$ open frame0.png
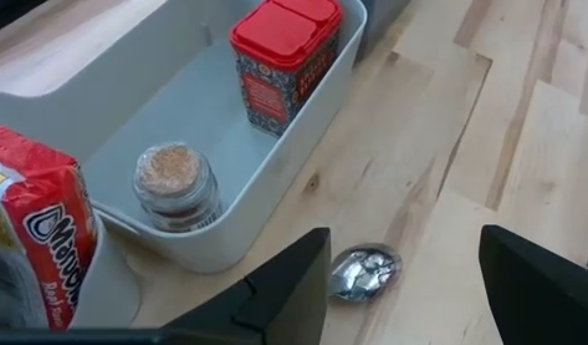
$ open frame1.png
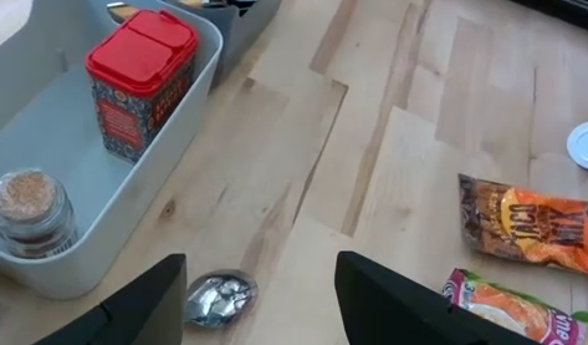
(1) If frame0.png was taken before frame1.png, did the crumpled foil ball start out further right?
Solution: Yes
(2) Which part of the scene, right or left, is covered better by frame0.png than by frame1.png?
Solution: Left
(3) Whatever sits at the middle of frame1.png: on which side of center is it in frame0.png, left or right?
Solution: Right
